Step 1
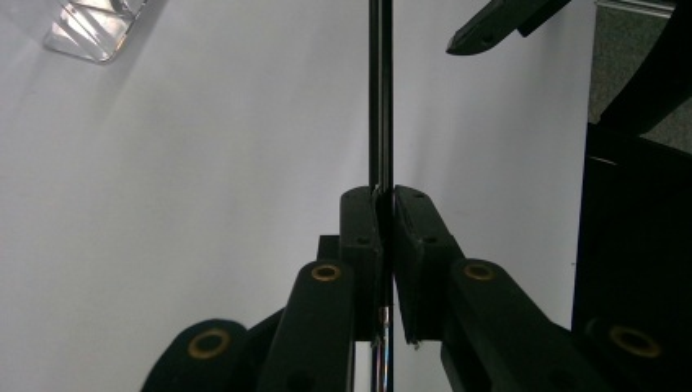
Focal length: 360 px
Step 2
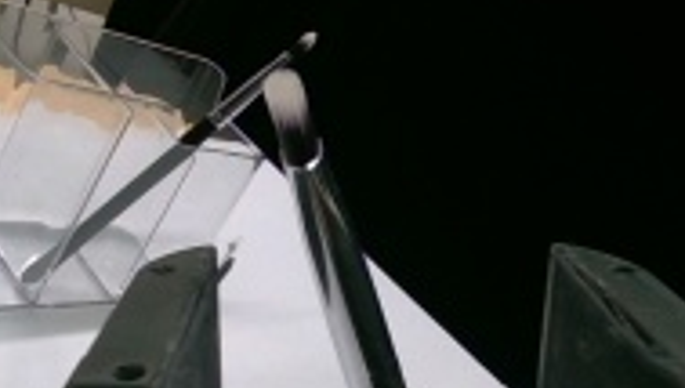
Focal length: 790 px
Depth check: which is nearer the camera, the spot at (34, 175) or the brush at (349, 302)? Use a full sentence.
Looking at the spot at (34, 175) and the brush at (349, 302), the camera sits closer to the brush at (349, 302).
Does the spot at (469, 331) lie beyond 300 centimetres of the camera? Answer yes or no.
no
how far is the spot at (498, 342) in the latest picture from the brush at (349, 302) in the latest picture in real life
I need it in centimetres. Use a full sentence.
The estimated distance from the spot at (498, 342) in the latest picture to the brush at (349, 302) in the latest picture is 108.8 centimetres.
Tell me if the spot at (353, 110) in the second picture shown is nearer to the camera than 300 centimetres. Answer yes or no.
yes
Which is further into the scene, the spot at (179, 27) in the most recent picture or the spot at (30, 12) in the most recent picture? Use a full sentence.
Between the spot at (179, 27) in the most recent picture and the spot at (30, 12) in the most recent picture, the one lying at greater depth is the spot at (179, 27) in the most recent picture.
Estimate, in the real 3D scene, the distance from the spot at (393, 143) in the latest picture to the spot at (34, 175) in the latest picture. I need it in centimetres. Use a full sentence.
The distance separating the spot at (393, 143) in the latest picture and the spot at (34, 175) in the latest picture is roughly 101.1 centimetres.
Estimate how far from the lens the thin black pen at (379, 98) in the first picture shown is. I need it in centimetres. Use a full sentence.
Along the camera's viewing axis, the thin black pen at (379, 98) in the first picture shown is 9.0 centimetres out.
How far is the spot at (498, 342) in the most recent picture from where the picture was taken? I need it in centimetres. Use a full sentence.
The spot at (498, 342) in the most recent picture lies at roughly 114.4 centimetres from the camera.
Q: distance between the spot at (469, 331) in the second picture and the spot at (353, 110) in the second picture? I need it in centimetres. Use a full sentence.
The segment joining the spot at (469, 331) in the second picture and the spot at (353, 110) in the second picture has a length of 40.4 centimetres.
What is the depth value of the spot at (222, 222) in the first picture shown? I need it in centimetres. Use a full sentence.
From the lens, the spot at (222, 222) in the first picture shown is about 22.1 centimetres away.
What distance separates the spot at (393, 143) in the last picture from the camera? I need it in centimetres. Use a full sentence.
The spot at (393, 143) in the last picture is at a depth of 126.0 centimetres.
